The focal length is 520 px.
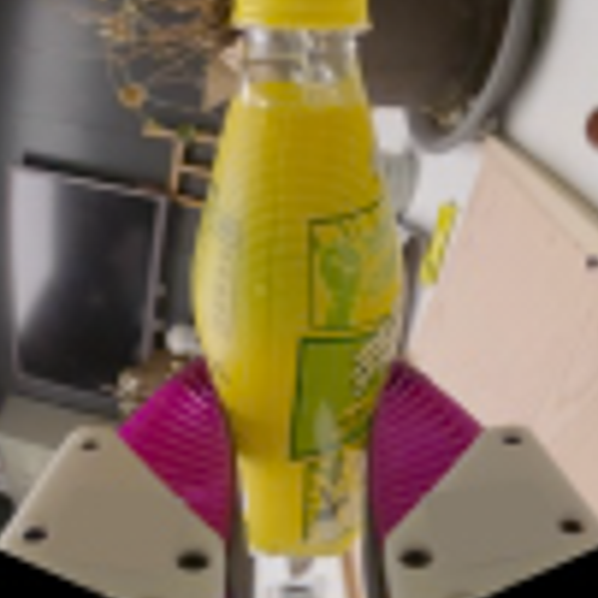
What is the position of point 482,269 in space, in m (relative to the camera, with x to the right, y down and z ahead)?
(0.162, -0.020, 0.442)

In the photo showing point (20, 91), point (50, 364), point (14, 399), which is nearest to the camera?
point (20, 91)

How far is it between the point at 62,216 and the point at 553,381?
2.760 m

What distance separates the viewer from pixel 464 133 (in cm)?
41.3

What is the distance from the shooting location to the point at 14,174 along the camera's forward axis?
8.118 feet

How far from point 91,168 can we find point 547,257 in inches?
104.26

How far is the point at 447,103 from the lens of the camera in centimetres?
45.4

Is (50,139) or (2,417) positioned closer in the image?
(50,139)

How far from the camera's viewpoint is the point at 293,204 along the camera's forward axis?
0.103 metres

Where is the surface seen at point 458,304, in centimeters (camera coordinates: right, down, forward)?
(15.0, 1.1, 47.9)

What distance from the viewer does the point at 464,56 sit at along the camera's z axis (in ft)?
1.288

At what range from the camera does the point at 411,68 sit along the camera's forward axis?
0.397m

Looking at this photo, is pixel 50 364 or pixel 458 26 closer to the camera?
pixel 458 26

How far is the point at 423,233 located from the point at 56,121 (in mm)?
2465

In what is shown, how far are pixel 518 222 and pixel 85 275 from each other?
2796mm

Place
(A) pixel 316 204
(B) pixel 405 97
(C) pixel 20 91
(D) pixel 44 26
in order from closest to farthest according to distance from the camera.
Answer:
(A) pixel 316 204 < (B) pixel 405 97 < (D) pixel 44 26 < (C) pixel 20 91

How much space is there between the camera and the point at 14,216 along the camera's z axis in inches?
102.38

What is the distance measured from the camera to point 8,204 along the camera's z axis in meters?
2.565

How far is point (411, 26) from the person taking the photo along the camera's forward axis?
0.364 m

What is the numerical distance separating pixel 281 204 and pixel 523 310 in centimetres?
32.1

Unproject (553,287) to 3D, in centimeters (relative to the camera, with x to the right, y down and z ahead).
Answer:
(17.9, 0.1, 33.8)

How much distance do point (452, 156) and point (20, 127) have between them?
2632 millimetres
